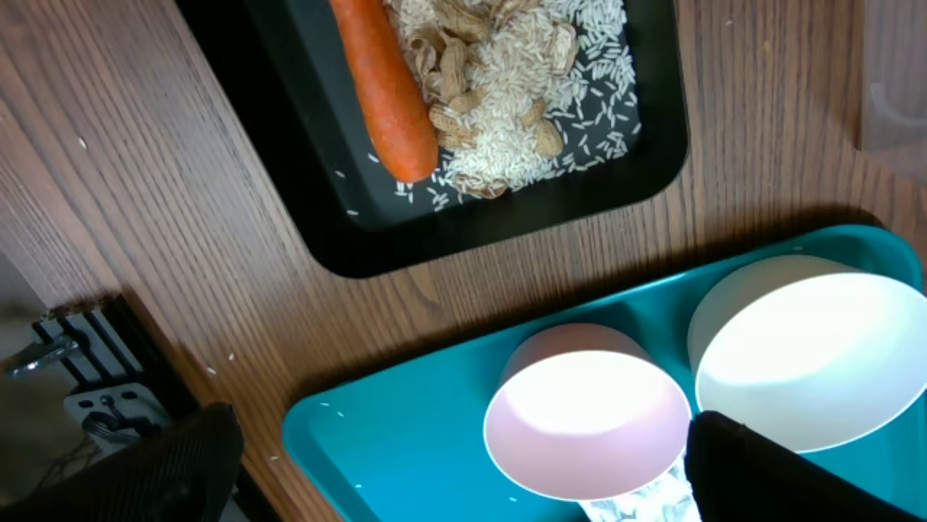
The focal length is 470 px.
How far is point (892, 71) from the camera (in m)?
0.22
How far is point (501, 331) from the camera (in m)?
0.29
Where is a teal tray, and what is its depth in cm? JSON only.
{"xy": [384, 434], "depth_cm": 34.9}
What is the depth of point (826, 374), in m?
0.28
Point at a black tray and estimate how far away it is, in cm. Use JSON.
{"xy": [268, 38], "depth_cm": 22.7}
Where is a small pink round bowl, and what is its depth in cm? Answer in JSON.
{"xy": [587, 419], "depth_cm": 32.4}
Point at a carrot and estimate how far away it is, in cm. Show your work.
Location: (394, 108)
Edge pixels: (358, 96), (413, 77)
Apparent size = sqrt((413 - 358)**2 + (96 - 77)**2) = 58 px
Real size ~ 2.7 cm
Distance from the camera = focal length * real size / apparent size = 470 * 2.7 / 58 = 21.9 cm
